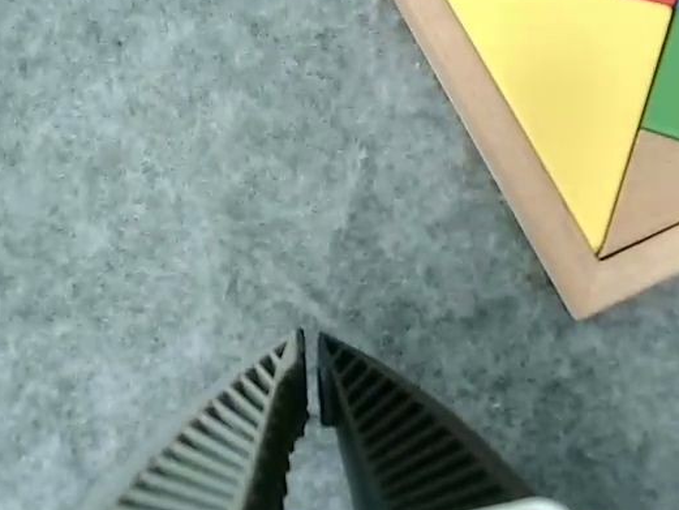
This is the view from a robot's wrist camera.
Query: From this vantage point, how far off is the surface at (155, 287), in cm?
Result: 16.1
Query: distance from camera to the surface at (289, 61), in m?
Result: 0.173
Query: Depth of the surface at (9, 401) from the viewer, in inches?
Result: 6.3
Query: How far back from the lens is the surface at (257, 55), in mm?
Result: 174
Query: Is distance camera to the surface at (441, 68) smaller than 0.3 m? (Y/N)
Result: Y
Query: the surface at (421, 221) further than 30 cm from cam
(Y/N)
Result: N
